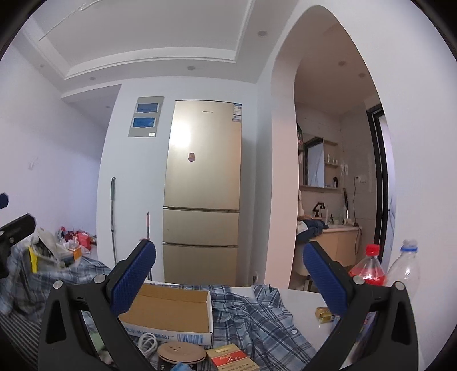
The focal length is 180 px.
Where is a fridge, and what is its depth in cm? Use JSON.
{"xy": [203, 163], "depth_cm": 119.7}
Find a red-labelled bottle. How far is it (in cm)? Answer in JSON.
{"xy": [368, 268], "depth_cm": 22.8}
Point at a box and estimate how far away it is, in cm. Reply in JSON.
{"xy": [175, 314], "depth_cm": 33.8}
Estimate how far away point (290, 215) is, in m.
1.328
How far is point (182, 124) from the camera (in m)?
1.196
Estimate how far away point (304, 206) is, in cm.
178.6
